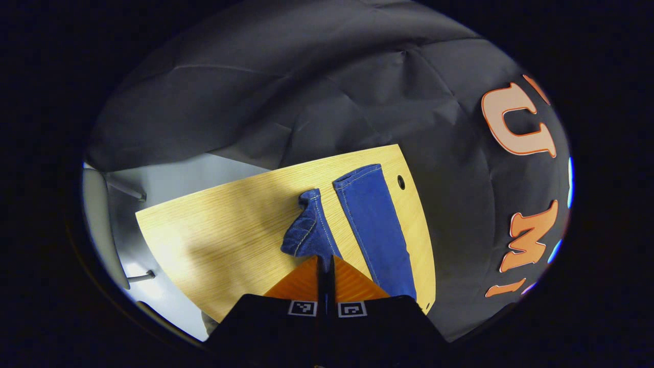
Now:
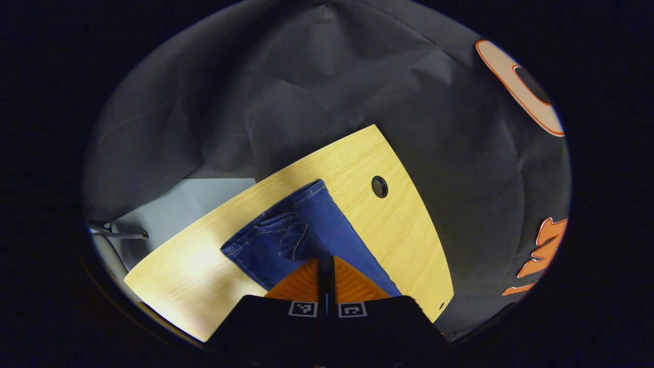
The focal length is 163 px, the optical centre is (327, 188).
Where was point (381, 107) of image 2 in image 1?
[406, 133]
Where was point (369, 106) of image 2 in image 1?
[398, 130]
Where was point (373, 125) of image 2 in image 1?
[396, 144]
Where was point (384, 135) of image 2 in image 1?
[402, 152]
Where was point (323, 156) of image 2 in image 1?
[375, 152]
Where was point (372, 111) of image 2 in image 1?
[399, 134]
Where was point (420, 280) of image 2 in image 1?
[418, 265]
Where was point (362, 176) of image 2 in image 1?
[392, 172]
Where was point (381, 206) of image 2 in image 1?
[402, 194]
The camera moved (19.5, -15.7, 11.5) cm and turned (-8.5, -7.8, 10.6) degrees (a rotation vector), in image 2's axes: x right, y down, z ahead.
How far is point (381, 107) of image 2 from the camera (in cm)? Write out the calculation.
In image 1: (406, 133)
Lens distortion: too large to triangulate
Depth by eye: about 37.0 cm
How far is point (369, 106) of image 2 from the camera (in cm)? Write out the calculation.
In image 1: (398, 130)
Lens distortion: too large to triangulate
Depth by eye: about 38.8 cm
